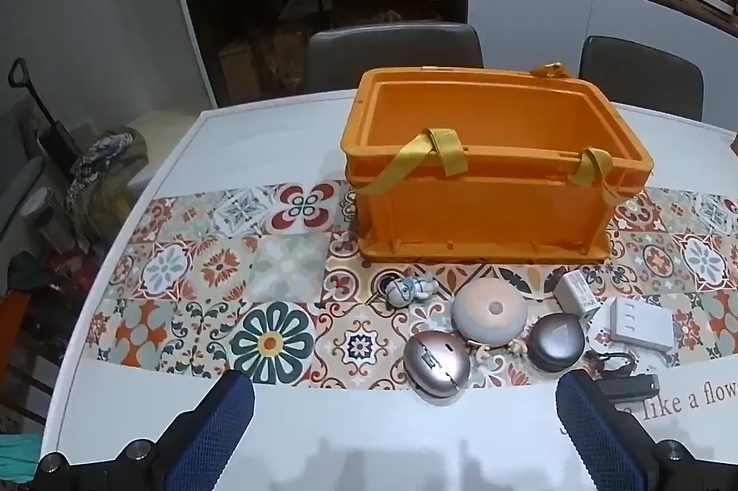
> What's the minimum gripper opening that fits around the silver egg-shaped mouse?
56 millimetres
